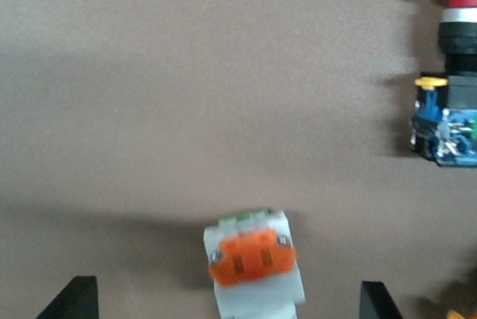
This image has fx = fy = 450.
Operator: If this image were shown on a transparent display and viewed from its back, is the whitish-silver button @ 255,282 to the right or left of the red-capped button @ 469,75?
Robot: right
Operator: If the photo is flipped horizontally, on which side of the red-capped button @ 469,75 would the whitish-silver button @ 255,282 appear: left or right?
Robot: right
